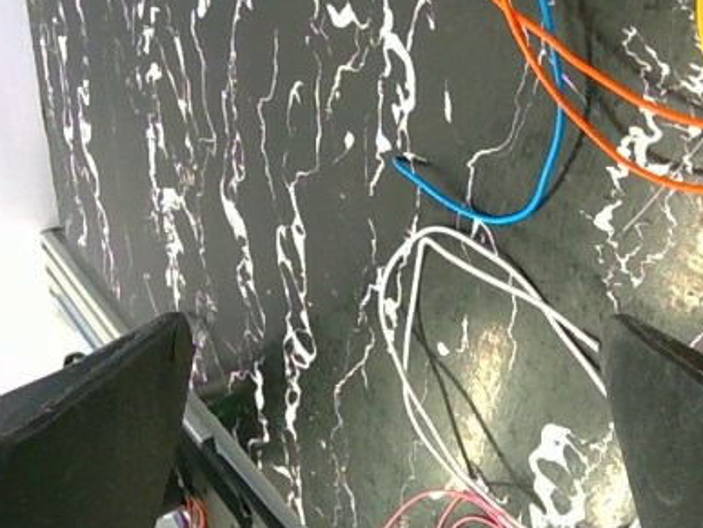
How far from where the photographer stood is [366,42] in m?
0.258

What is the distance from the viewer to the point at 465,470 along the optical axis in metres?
0.288

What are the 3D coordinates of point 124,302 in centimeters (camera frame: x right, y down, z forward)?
(-18.3, 3.0, 59.1)

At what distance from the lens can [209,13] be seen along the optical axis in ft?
1.125

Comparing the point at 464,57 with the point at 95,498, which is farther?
the point at 464,57

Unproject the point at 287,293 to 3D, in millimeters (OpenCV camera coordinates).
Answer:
(-32, 14, 364)

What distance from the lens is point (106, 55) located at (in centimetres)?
46.4

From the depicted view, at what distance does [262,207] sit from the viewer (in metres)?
0.359

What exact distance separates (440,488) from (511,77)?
0.181 m

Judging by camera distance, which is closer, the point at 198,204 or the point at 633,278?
the point at 633,278

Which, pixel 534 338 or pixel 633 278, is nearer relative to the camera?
pixel 633 278

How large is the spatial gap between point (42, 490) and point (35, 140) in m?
0.671

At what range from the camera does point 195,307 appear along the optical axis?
0.470m

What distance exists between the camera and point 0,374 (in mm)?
806

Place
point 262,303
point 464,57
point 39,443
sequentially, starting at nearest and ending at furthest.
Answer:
point 39,443, point 464,57, point 262,303

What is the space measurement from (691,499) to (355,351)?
9.12 inches

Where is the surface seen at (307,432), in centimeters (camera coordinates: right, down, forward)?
(-2.3, 9.1, 39.3)

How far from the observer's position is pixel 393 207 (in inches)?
10.81

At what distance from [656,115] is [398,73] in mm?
100

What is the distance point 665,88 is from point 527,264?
0.244ft

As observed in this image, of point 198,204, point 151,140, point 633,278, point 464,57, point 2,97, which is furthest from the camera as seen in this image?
point 2,97

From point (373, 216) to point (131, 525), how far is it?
184mm

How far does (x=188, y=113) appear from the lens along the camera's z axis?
394 millimetres
